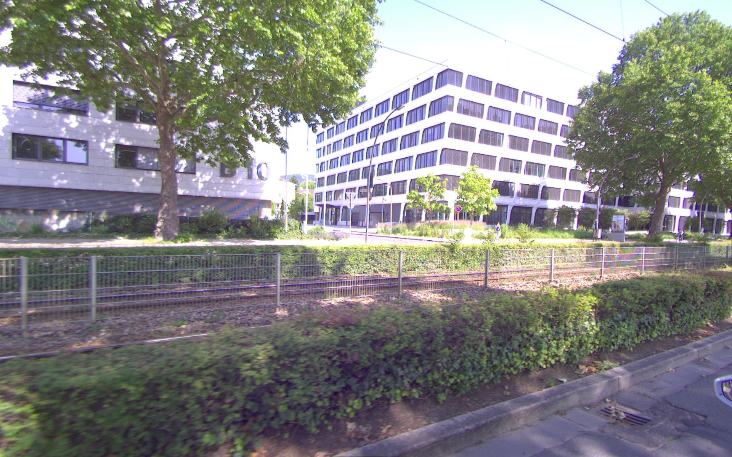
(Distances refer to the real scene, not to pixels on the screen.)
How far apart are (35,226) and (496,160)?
53350 millimetres

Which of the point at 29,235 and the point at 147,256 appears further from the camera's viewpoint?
the point at 29,235

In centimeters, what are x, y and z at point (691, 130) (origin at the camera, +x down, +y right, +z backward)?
(-910, 3046, -3540)

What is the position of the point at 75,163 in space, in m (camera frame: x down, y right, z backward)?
(-4.51, -20.24, -25.89)

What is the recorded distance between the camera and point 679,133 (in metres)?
37.2

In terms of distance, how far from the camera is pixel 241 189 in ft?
103

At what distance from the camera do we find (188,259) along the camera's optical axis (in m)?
8.53

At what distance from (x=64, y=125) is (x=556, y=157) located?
65630 millimetres

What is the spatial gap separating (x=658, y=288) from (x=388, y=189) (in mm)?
60306

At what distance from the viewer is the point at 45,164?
25094 mm

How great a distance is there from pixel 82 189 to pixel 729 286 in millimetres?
33534

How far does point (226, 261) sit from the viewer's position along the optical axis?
8.94m

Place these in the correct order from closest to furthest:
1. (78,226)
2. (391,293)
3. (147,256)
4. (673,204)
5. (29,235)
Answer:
1. (391,293)
2. (147,256)
3. (29,235)
4. (78,226)
5. (673,204)

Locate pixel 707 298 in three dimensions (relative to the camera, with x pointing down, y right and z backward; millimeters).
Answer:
(995, 5261, -5822)

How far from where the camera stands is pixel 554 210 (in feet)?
161

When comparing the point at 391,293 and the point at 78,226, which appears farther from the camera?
the point at 78,226

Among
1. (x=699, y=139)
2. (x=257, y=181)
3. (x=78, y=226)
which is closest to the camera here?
(x=78, y=226)

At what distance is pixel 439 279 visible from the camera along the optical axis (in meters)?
9.22

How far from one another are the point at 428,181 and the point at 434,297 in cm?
3899

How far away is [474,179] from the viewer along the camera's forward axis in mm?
40253

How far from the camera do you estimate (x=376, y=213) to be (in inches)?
2841

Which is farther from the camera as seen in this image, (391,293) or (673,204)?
(673,204)

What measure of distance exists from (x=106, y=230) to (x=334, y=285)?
18.7 meters
